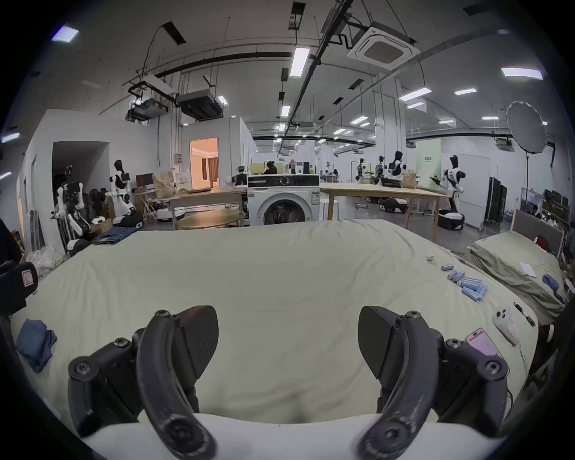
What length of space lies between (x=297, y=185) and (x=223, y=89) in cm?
772.0

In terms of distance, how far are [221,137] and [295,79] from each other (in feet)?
13.554

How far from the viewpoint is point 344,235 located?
2.473 feet

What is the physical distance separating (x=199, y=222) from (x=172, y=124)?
18.061 feet

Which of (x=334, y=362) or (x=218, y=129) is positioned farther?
(x=218, y=129)

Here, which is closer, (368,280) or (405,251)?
(368,280)

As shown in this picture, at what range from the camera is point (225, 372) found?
194mm

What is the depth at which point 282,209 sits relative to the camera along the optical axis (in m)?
1.409

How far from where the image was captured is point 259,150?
7.408 m

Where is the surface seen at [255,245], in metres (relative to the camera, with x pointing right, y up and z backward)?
(-0.131, -0.062, -0.679)

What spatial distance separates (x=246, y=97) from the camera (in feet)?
21.332

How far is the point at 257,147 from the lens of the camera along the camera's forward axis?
7.361 m

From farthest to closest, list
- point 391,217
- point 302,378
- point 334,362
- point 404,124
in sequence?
point 404,124 > point 391,217 > point 334,362 > point 302,378

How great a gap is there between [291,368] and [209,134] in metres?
6.768

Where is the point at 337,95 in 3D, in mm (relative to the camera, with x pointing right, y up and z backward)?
(2529, 6790, -6645)

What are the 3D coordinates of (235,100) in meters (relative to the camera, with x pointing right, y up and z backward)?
(-2.518, 6.240, -6.435)

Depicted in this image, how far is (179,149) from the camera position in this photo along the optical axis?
4998mm

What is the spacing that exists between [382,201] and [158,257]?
14.609ft

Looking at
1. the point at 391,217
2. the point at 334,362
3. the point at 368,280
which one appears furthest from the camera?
the point at 391,217

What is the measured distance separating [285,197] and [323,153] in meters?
6.975

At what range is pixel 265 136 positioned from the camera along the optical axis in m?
7.250

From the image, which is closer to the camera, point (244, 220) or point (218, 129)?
point (244, 220)

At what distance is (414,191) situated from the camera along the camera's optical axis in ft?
5.109
